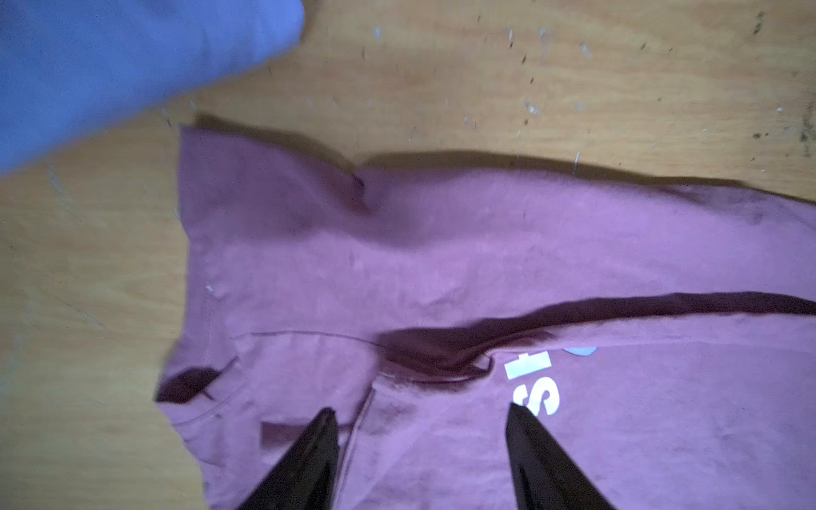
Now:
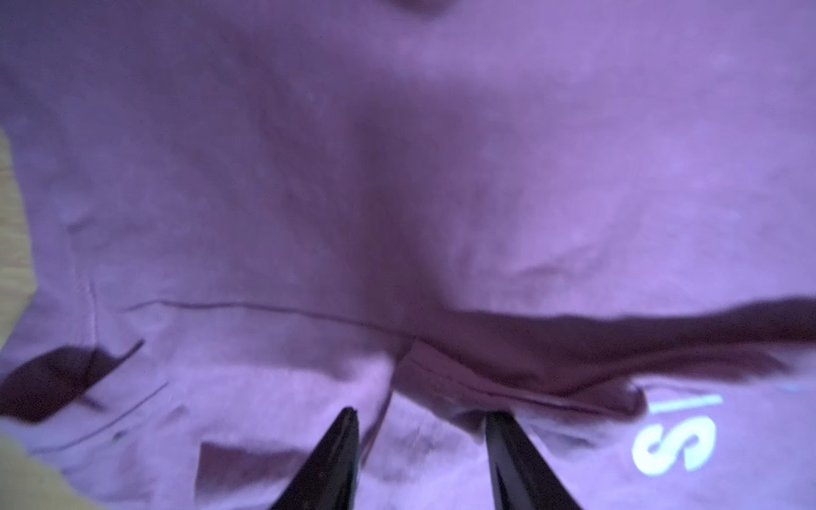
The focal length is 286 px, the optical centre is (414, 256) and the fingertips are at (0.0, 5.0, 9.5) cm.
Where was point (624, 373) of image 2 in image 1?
[483, 351]
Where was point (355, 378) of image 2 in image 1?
[350, 370]
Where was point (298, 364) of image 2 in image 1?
[319, 364]
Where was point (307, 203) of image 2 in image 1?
[326, 280]
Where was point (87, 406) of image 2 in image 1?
[204, 396]
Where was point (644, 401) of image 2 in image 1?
[493, 363]
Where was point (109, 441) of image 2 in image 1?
[212, 420]
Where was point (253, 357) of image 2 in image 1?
[295, 362]
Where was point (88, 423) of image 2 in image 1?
[204, 406]
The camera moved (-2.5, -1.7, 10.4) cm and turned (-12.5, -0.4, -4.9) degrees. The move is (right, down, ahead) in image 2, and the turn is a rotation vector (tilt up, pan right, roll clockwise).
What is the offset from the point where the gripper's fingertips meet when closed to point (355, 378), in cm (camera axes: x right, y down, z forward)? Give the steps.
In image 1: (350, 370)
Lens distortion: small
Corrected for the turn = (350, 370) rotated by (12.5, 0.4, 4.9) degrees = (349, 297)
Disparity in y = 297 - 378 = -81 px
Pixels from centre = 297 - 256 = 41 px
Depth = (focal length · move down - pixels from centre · move ahead) / disparity = (286 · (-1.7) - 41 · 10.4) / (-81) = (-486.2 - 426.4) / (-81) = -912.6 / (-81) = 11.3 cm
Right of the camera ≈ -2.3 cm
Down from the camera ≈ 4.5 cm
From the fingertips = (right, down, depth) - fingertips = (-2.3, 4.5, 11.3) - (0.0, 5.0, 9.5) = (-2.3, -0.5, 1.8) cm
Would the fingertips close on that exact spot? no
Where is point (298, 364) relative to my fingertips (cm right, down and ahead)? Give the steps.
In image 1: (319, 364)
Lens distortion: small
Corrected for the turn = (319, 364) rotated by (12.5, 0.4, 4.9) degrees = (320, 289)
Disparity in y = 289 - 364 = -75 px
Pixels from centre = 289 - 256 = 33 px
Depth = (focal length · move down - pixels from centre · move ahead) / disparity = (286 · (-1.7) - 33 · 10.4) / (-75) = (-486.2 - 343.2) / (-75) = -829.4 / (-75) = 11.1 cm
Right of the camera ≈ -4.5 cm
Down from the camera ≈ 3.9 cm
From the fingertips = (right, down, depth) - fingertips = (-4.5, 3.9, 11.1) - (0.0, 5.0, 9.5) = (-4.5, -1.1, 1.6) cm
Would the fingertips close on that exact spot? no
